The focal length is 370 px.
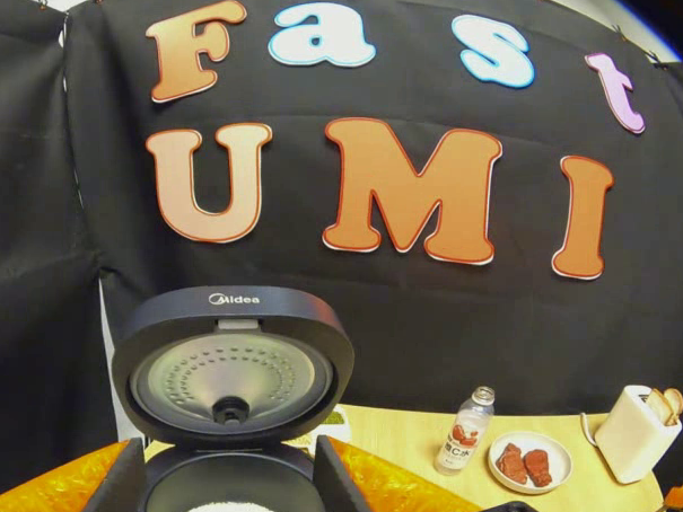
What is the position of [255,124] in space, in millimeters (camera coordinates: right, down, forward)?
(-169, -337, 743)

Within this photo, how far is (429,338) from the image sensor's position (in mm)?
741

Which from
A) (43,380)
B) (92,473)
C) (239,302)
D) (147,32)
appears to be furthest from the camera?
(147,32)

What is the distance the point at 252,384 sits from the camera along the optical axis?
1.092ft

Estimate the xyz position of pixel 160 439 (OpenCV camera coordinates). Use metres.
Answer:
(-0.203, 0.251, 0.337)

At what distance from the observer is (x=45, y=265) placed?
673mm

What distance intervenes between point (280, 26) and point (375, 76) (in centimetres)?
26.9

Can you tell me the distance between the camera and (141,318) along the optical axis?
9.71 inches

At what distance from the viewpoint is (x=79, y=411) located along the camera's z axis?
31.37 inches

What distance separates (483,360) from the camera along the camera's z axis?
710 millimetres

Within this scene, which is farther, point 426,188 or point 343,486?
point 426,188

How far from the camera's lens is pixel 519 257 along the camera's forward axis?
66.6 cm

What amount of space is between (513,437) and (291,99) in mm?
926

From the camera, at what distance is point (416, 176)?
69.4 cm

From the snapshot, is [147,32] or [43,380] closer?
[43,380]

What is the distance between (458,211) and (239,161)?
0.484 meters

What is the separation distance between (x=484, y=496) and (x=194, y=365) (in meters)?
0.540

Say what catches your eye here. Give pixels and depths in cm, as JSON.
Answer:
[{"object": "rice cooker", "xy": [231, 430], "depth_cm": 36.1}]
